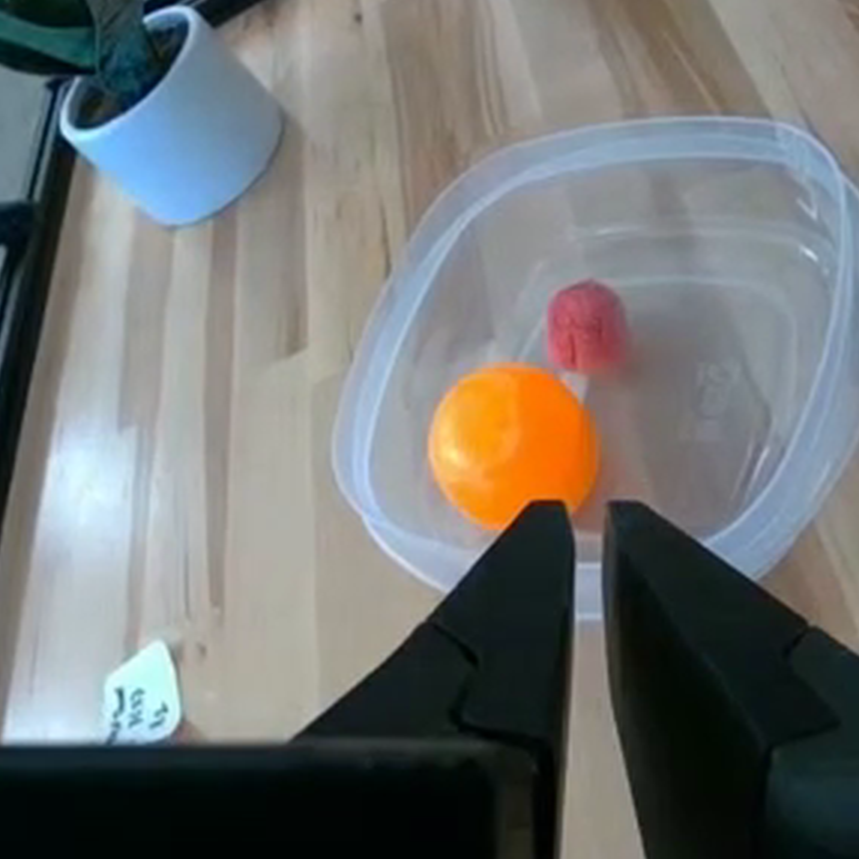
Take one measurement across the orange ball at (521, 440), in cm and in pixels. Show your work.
Real size ≈ 5.3 cm
Edges: (428, 459), (592, 427)
Size in the image = sqrt((592 - 428)^2 + (459 - 427)^2) = 167 px
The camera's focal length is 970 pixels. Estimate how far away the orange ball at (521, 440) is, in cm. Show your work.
Depth = focal length * real size / size in the image = 970 * 5.3 / 167 = 30.8 cm
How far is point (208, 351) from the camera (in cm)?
46.0
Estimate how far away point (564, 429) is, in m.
0.299
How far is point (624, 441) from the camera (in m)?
0.324
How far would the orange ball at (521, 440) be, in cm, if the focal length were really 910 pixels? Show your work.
Depth = focal length * real size / size in the image = 910 * 5.3 / 167 = 28.9 cm
